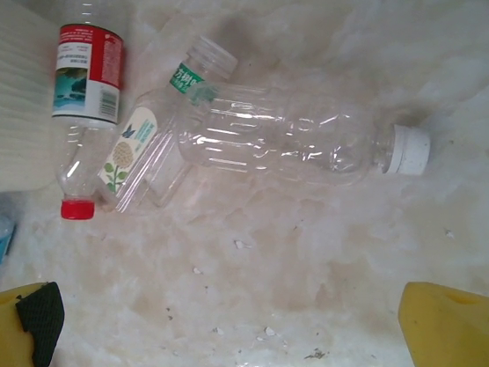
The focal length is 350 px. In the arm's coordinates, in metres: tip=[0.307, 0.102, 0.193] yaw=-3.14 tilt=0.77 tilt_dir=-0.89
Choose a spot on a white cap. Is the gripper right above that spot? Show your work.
White cap: pixel (411, 150)
Where the gripper would land: (360, 244)
Gap right in the image ~ 0.038 m
Gap up in the image ~ 0.060 m
Image right, in the arm's axes = (cos(yaw), sin(yaw)) = (cos(-3.14), sin(-3.14)) = (-1.000, -0.002)
Image up, in the arm's axes = (-sin(yaw), cos(yaw)) = (0.002, -1.000)
Move = gap right * image right + gap up * image up = 0.038 * (-1.000, -0.002) + 0.060 * (0.002, -1.000) = (-0.038, -0.060) m
Target = tip + move = (0.307, 0.102) + (-0.038, -0.060) = (0.269, 0.042) m
Distance to move = sqrt((-0.038)**2 + (-0.060)**2) = 0.071 m
Lined up (within 0.02 m)? 0.071 >= 0.02, so no
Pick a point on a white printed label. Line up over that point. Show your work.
White printed label: pixel (139, 130)
Where the gripper would land: (360, 244)
Gap right in the image ~ -0.155 m
Gap up in the image ~ 0.089 m
Image right, in the arm's axes = (cos(yaw), sin(yaw)) = (cos(-3.14), sin(-3.14)) = (-1.000, -0.002)
Image up, in the arm's axes = (-sin(yaw), cos(yaw)) = (0.002, -1.000)
Move = gap right * image right + gap up * image up = -0.155 * (-1.000, -0.002) + 0.089 * (0.002, -1.000) = (0.155, -0.089) m
Target = tip + move = (0.307, 0.102) + (0.155, -0.089) = (0.462, 0.013) m
Distance to move = sqrt(0.155**2 + (-0.089)**2) = 0.179 m
Lined up to begin with (within 0.02 m)? 0.179 >= 0.02, so no
